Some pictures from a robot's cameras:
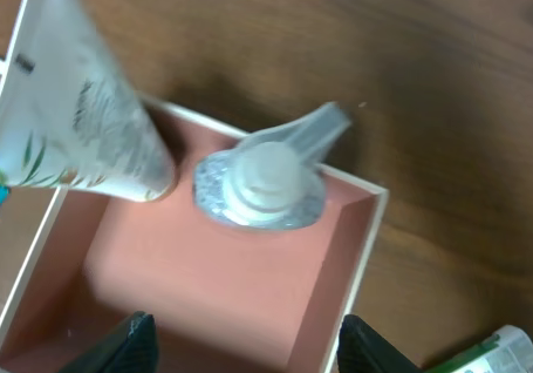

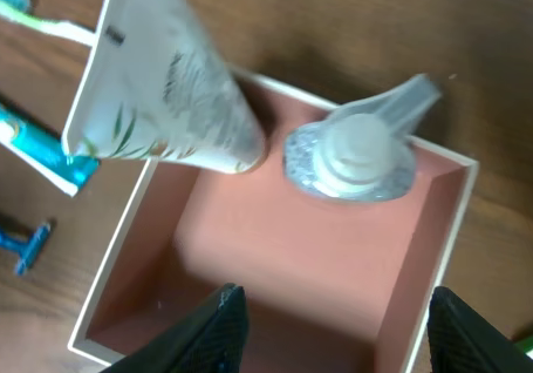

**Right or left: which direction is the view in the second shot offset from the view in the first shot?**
left

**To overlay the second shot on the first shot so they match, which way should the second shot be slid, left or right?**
left

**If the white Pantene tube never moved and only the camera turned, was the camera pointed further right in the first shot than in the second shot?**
yes

